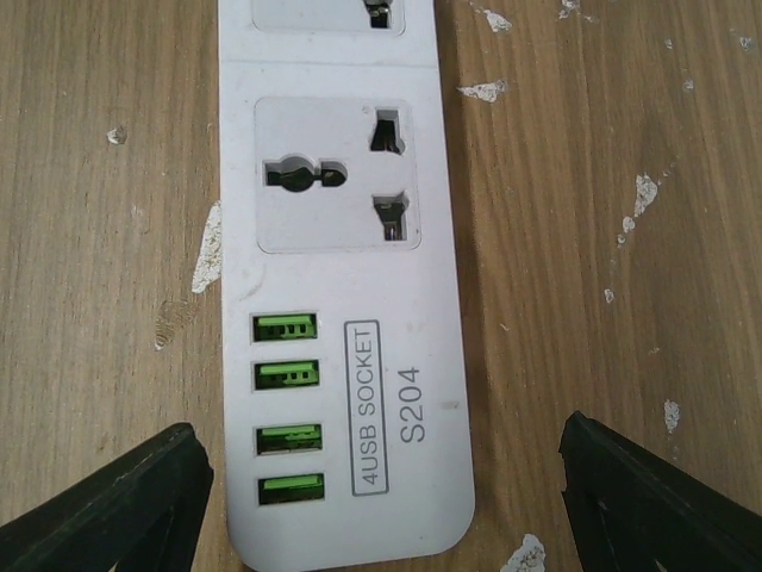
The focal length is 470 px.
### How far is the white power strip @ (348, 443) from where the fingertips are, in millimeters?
9 millimeters.

